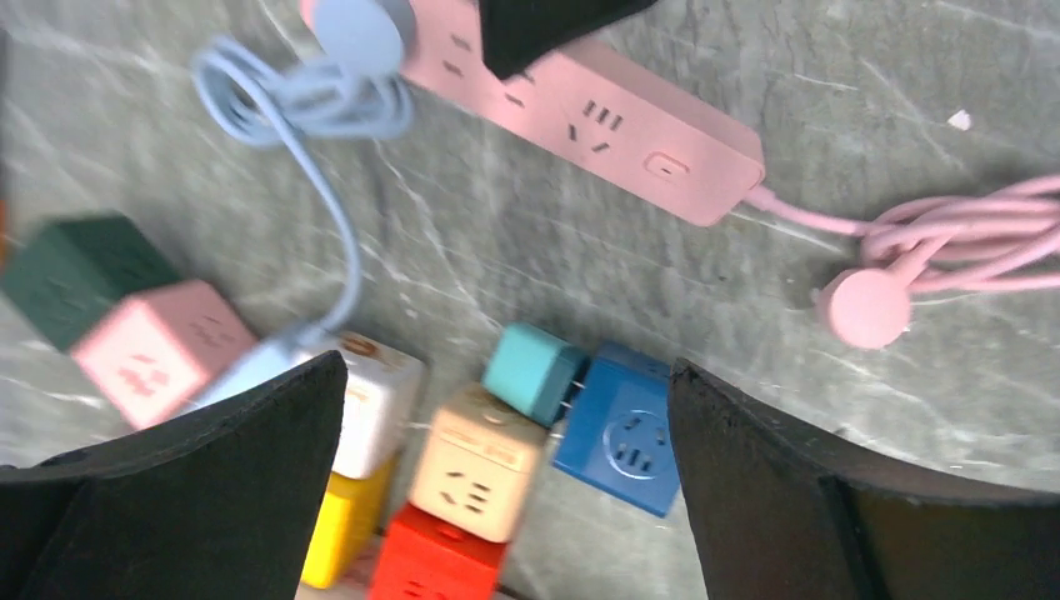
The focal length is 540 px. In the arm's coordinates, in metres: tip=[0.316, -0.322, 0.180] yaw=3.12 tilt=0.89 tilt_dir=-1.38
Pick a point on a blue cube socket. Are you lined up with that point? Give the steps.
Blue cube socket: pixel (535, 368)
Where the gripper would land if lowered vertically: (593, 327)
Gap right in the picture ≈ -0.024 m
Gap up in the picture ≈ -0.020 m
Picture right, in the arm's axes = (cos(yaw), sin(yaw)) = (cos(3.12), sin(3.12)) = (-1.000, 0.022)
Picture up, in the arm's axes = (-sin(yaw), cos(yaw)) = (-0.022, -1.000)
Move = gap right · picture right + gap up · picture up = -0.024 · (-1.000, 0.022) + (-0.020) · (-0.022, -1.000) = (0.024, 0.019) m
New position = tip + move = (0.316, -0.322) + (0.024, 0.019) = (0.340, -0.303) m
Length of the move = √(0.024² + 0.019²) = 0.031 m
Lined up (within 0.02 m)? 0.031 ≥ 0.02, so no
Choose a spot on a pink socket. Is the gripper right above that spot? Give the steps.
Pink socket: pixel (170, 338)
Where the gripper would land if lowered vertically: (593, 327)
Gap right in the picture ≈ -0.225 m
Gap up in the picture ≈ -0.007 m
Picture right, in the arm's axes = (cos(yaw), sin(yaw)) = (cos(3.12), sin(3.12)) = (-1.000, 0.022)
Picture up, in the arm's axes = (-sin(yaw), cos(yaw)) = (-0.022, -1.000)
Move = gap right · picture right + gap up · picture up = -0.225 · (-1.000, 0.022) + (-0.007) · (-0.022, -1.000) = (0.225, 0.002) m
New position = tip + move = (0.316, -0.322) + (0.225, 0.002) = (0.541, -0.320) m
Length of the move = √(0.225² + 0.002²) = 0.225 m
Lined up (within 0.02 m)? 0.225 ≥ 0.02, so no
